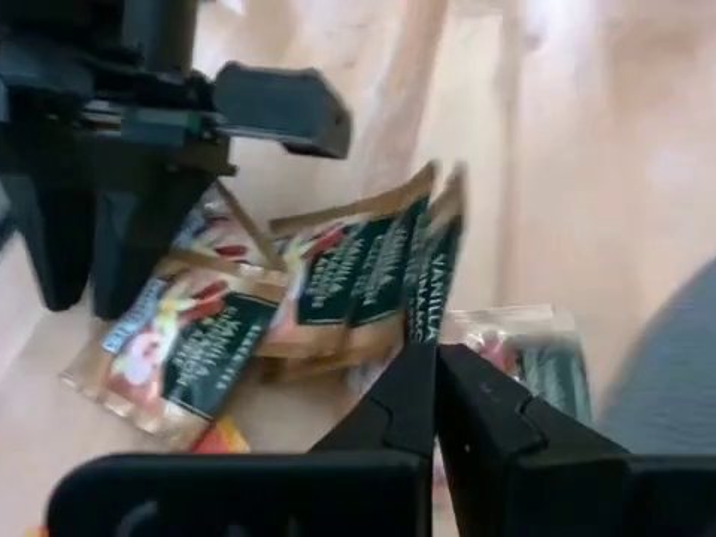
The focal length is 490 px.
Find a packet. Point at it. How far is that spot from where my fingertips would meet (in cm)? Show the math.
Where the fingertips would meet: at (436, 355), depth ≈ 10.9 cm
Packet: at (160, 370), depth ≈ 17.6 cm
Ahead = object depth − fingertip depth = 17.6 − 10.9 = 6.7 cm
Right of the fingertips ≈ -9.2 cm
Down from the fingertips ≈ 1.7 cm
Distance = √(ahead² + right² + down²) = √(6.7² + (-9.2)² + 1.7²) = 11.5 cm
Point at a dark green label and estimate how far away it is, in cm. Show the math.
Position in the image: (215, 345)
Edge pixels: (180, 404), (245, 295)
Size in the image = √((245 − 180)² + (404 − 295)²) = 127 px
Actual size ≈ 4.4 cm
Distance = focal length × actual size ÷ size in the image = 490 × 4.4 ÷ 127 = 17.0 cm
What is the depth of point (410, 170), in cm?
23.1
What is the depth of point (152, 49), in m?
0.168
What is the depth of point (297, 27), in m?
0.323
